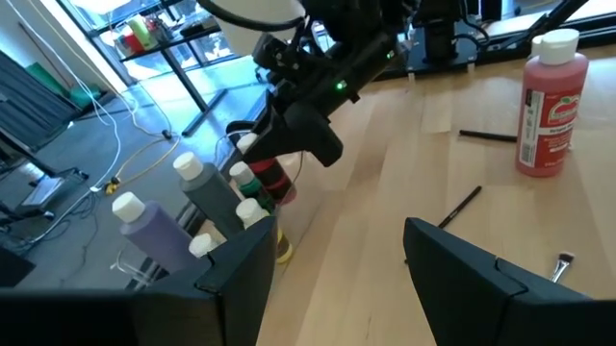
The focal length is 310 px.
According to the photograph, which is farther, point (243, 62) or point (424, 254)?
point (243, 62)

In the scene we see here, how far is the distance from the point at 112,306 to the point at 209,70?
14.123ft

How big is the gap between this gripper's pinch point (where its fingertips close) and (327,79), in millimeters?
248

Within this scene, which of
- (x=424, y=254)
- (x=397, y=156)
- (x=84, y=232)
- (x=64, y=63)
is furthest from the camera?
(x=64, y=63)

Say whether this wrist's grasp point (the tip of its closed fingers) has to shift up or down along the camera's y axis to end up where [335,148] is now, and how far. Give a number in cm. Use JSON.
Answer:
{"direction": "up", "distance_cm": 4.5}

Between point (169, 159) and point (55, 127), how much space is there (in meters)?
2.73

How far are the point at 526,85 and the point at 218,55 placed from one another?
3.99 meters

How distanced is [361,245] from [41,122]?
5104mm

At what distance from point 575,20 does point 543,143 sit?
37.7cm

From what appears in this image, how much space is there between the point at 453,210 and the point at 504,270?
0.34 meters

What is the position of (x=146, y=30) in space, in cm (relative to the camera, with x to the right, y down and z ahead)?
(-116.0, -103.2, 218.1)

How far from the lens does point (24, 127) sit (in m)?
3.81

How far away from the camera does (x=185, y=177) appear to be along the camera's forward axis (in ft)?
1.18

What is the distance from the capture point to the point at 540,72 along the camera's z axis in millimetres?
297

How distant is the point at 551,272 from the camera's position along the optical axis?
0.29m

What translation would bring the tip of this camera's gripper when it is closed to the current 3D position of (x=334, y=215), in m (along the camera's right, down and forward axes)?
(0.023, 0.037, 0.332)

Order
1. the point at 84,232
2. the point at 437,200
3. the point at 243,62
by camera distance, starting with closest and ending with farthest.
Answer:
the point at 437,200 < the point at 84,232 < the point at 243,62

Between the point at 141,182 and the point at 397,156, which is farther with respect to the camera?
the point at 141,182

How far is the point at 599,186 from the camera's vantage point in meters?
0.34

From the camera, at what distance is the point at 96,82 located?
4222mm

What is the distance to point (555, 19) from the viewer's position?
510mm

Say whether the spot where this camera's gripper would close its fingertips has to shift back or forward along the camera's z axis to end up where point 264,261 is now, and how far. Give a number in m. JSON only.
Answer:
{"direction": "back", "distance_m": 0.022}

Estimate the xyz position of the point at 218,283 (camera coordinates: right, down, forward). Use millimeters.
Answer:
(-18, 21, 61)

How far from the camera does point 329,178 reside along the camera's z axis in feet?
1.65

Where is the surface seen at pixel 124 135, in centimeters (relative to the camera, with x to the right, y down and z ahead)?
(-202.7, -44.7, 336.6)

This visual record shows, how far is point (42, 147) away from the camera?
4.00m

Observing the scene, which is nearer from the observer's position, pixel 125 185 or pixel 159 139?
pixel 125 185
